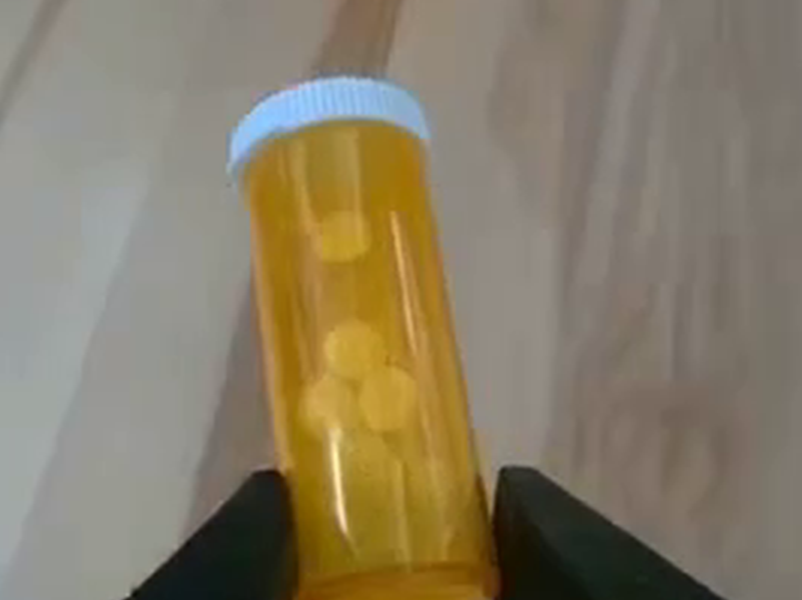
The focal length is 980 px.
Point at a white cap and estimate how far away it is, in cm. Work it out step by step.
Location: (345, 97)
Endpoints: (232, 138), (415, 100)
Size in pixels = sqrt((415 - 232)**2 + (138 - 100)**2) = 187 px
Physical size ~ 2.4 cm
Depth = focal length * physical size / size in pixels = 980 * 2.4 / 187 = 12.6 cm
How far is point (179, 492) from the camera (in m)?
0.17
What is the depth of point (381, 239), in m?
0.11
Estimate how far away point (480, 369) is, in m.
0.18
